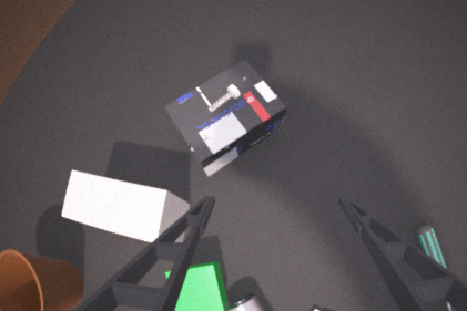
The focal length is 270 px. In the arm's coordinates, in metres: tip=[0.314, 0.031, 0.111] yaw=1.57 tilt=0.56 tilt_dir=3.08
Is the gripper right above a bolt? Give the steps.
Bolt: at (225, 97)
Where the gripper would land: (265, 216)
Gap right in the image ≈ -0.039 m
Gap up in the image ≈ 0.094 m
Image right, in the arm's axes = (cos(yaw), sin(yaw)) = (cos(1.57), sin(1.57)) = (0.001, 1.000)
Image up, in the arm's axes = (-sin(yaw), cos(yaw)) = (-1.000, 0.001)
Move = gap right · image right + gap up · image up = -0.039 · (0.001, 1.000) + 0.094 · (-1.000, 0.001) = (-0.094, -0.039) m
Target = tip + move = (0.314, 0.031) + (-0.094, -0.039) = (0.220, -0.008) m
Distance to move = √((-0.094)² + (-0.039)²) = 0.102 m
Lined up (within 0.02 m)? 0.102 ≥ 0.02, so no
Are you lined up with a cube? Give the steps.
Cube: at (202, 291)
Where the gripper would land: (265, 216)
Gap right in the image ≈ -0.054 m
Gap up in the image ≈ -0.067 m
Image right, in the arm's axes = (cos(yaw), sin(yaw)) = (cos(1.57), sin(1.57)) = (0.001, 1.000)
Image up, in the arm's axes = (-sin(yaw), cos(yaw)) = (-1.000, 0.001)
Move = gap right · image right + gap up · image up = -0.054 · (0.001, 1.000) + (-0.067) · (-1.000, 0.001) = (0.067, -0.054) m
Target = tip + move = (0.314, 0.031) + (0.067, -0.054) = (0.381, -0.023) m
Distance to move = √(0.067² + (-0.054)²) = 0.086 m
Lined up (within 0.02 m)? 0.086 ≥ 0.02, so no
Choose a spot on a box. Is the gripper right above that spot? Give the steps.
Box: at (230, 118)
Where the gripper would land: (265, 216)
Gap right in the image ≈ -0.034 m
Gap up in the image ≈ 0.078 m
Image right, in the arm's axes = (cos(yaw), sin(yaw)) = (cos(1.57), sin(1.57)) = (0.001, 1.000)
Image up, in the arm's axes = (-sin(yaw), cos(yaw)) = (-1.000, 0.001)
Move = gap right · image right + gap up · image up = -0.034 · (0.001, 1.000) + 0.078 · (-1.000, 0.001) = (-0.078, -0.034) m
Target = tip + move = (0.314, 0.031) + (-0.078, -0.034) = (0.236, -0.003) m
Distance to move = √((-0.078)² + (-0.034)²) = 0.085 m
Lined up (within 0.02 m)? 0.085 ≥ 0.02, so no
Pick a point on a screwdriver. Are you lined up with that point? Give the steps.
Screwdriver: at (434, 251)
Where the gripper would land: (265, 216)
Gap right in the image ≈ 0.179 m
Gap up in the image ≈ -0.046 m
Image right, in the arm's axes = (cos(yaw), sin(yaw)) = (cos(1.57), sin(1.57)) = (0.001, 1.000)
Image up, in the arm's axes = (-sin(yaw), cos(yaw)) = (-1.000, 0.001)
Move = gap right · image right + gap up · image up = 0.179 · (0.001, 1.000) + (-0.046) · (-1.000, 0.001) = (0.046, 0.179) m
Target = tip + move = (0.314, 0.031) + (0.046, 0.179) = (0.360, 0.210) m
Distance to move = √(0.046² + 0.179²) = 0.185 m
Lined up (within 0.02 m)? 0.185 ≥ 0.02, so no
